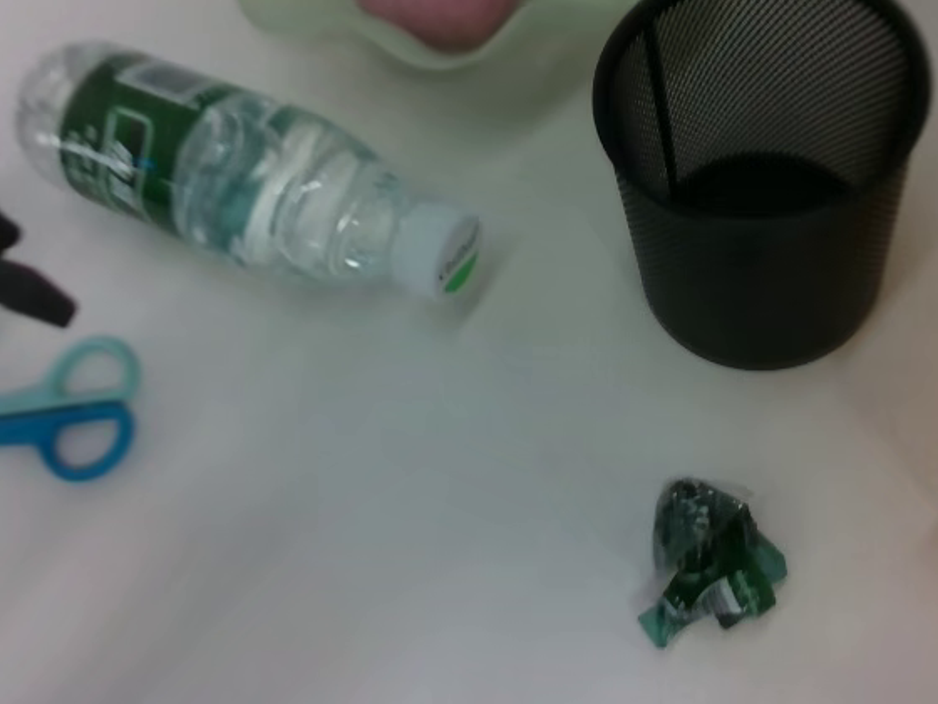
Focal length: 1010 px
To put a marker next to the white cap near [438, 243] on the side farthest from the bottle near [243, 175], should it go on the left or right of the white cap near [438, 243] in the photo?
right

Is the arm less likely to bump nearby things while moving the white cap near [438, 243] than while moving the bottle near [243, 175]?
yes

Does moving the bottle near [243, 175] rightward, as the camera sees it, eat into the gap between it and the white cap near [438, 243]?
yes

